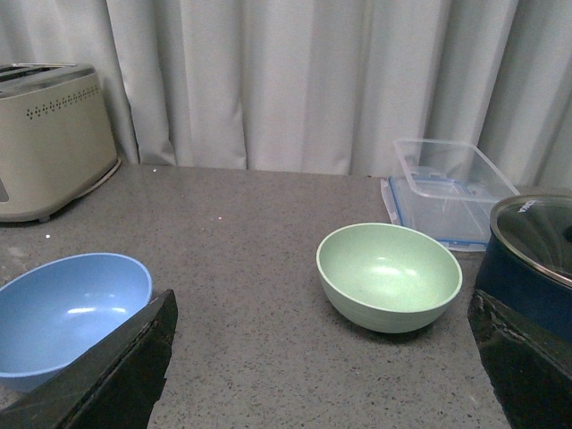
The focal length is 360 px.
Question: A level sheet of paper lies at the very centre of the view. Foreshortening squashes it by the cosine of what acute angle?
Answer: Approximately 60°

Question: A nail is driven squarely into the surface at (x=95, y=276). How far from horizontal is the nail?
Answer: Approximately 19°

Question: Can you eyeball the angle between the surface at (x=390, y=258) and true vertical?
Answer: Approximately 34°

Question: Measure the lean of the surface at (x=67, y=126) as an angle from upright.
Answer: Approximately 1°

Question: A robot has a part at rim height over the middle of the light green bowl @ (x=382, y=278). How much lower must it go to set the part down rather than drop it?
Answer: Approximately 54 millimeters

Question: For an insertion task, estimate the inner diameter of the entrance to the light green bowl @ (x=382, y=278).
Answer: Approximately 132 millimeters

